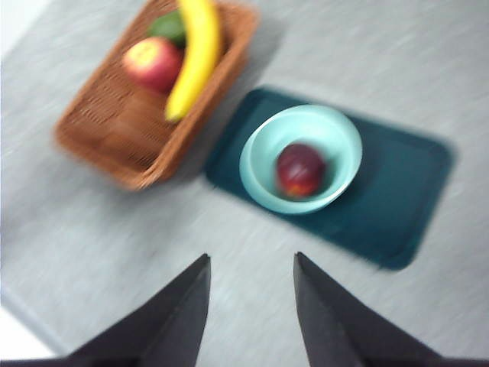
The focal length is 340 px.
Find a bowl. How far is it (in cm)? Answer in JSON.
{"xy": [336, 130], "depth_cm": 38.1}
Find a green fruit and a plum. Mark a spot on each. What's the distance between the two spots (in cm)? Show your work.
Green fruit: pixel (169, 27), depth ≈ 49.6 cm
Plum: pixel (299, 169), depth ≈ 35.8 cm
Difference in the image plane ≈ 26.8 cm
Depth difference = 49.6 - 35.8 = 13.8 cm
Distance = sqrt(difference in the image plane^2 + depth difference^2) = sqrt(26.8^2 + 13.8^2) = 30.1 cm
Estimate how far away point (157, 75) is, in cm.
47.6
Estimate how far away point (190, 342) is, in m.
0.10
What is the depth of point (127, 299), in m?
0.41
